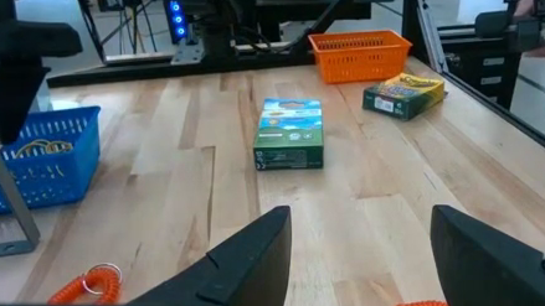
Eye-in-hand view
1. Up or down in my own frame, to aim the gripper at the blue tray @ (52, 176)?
It's down.
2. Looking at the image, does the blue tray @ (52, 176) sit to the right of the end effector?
no
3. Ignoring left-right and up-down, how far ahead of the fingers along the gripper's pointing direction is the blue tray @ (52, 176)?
Around 9.0 in forward.
